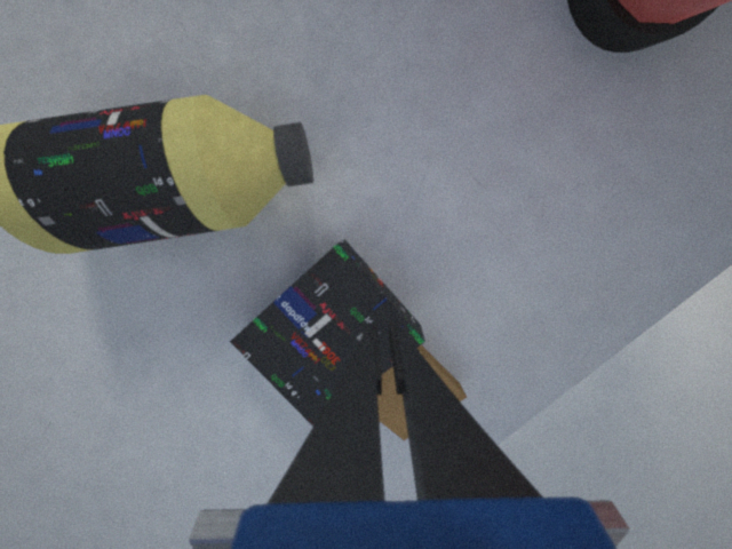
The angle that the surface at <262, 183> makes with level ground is 48°.
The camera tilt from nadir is 22°.
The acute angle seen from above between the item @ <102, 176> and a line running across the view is 8°.
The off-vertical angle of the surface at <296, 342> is 76°.
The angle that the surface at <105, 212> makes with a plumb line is 68°.
